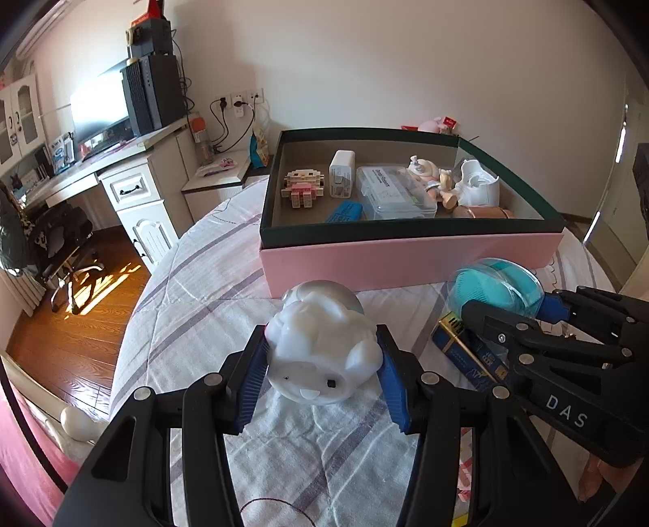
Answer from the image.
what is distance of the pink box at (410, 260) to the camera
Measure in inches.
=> About 6.2 in.
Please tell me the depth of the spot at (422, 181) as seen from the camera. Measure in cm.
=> I'd estimate 24.5 cm.
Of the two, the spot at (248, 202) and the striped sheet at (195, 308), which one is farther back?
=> Probably the spot at (248, 202).
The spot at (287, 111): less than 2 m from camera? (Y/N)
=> Y
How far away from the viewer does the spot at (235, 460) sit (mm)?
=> 94 mm, roughly.
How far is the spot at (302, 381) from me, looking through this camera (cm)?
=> 9.0 cm.
